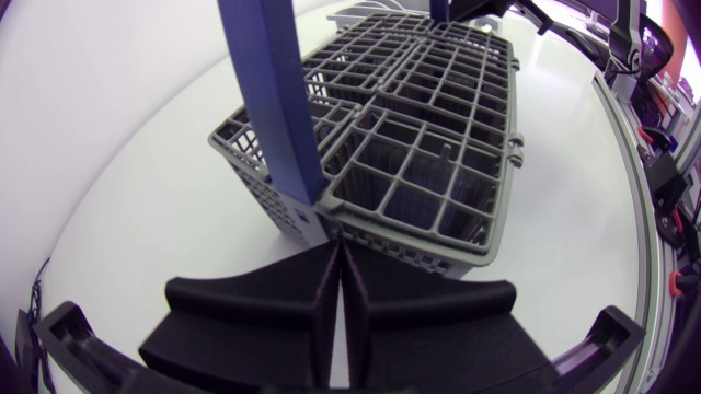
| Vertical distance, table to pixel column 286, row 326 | 151 millimetres. |
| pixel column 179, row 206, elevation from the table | 0 millimetres. |
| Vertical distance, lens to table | 193 millimetres. |
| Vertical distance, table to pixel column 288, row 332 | 150 millimetres. |
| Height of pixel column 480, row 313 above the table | 147 millimetres. |
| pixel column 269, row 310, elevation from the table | 154 millimetres. |
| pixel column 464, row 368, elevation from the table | 151 millimetres. |
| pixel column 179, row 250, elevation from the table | 0 millimetres. |
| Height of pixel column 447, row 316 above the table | 148 millimetres. |
